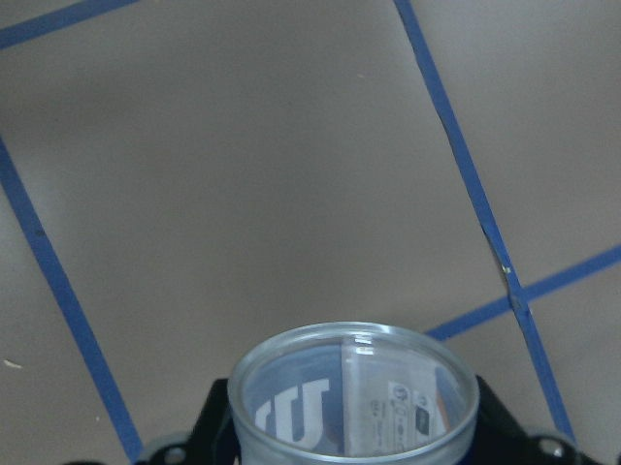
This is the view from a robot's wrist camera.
**Tell me how far the end effector's fingertips are from the tennis ball bucket at (326,392).**
2.5 centimetres.

